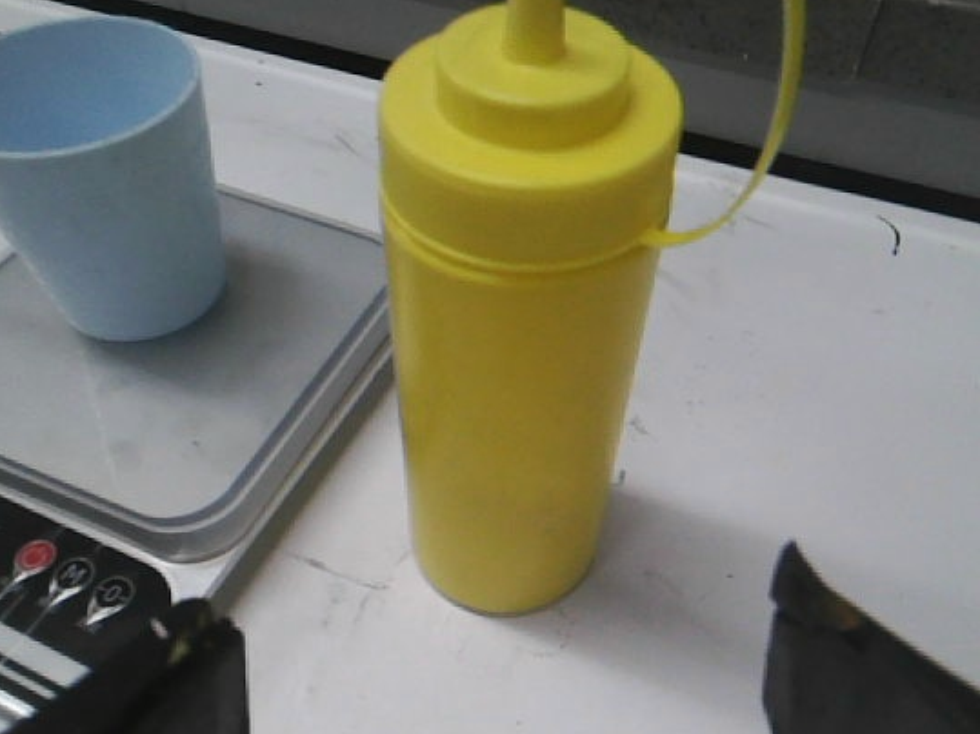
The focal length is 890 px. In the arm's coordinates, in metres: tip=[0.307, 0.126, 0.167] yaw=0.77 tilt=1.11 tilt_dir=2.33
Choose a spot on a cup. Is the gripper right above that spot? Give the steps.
Cup: pixel (70, 122)
Where the gripper would land: below the picture
Offset right in the picture ≈ -0.133 m
Offset up in the picture ≈ 0.210 m
Picture right, in the arm's axes = (cos(yaw), sin(yaw)) = (cos(0.77), sin(0.77)) = (0.718, 0.696)
Picture up, in the arm's axes = (-sin(yaw), cos(yaw)) = (-0.696, 0.718)
Move = offset right × picture right + offset up × picture up = -0.133 × (0.718, 0.696) + 0.210 × (-0.696, 0.718) = (-0.242, 0.058) m
New position = tip + move = (0.307, 0.126) + (-0.242, 0.058) = (0.065, 0.184) m
Length of the move = √((-0.242)² + 0.058²) = 0.249 m
Lined up (within 0.02 m)? 0.249 ≥ 0.02, so no
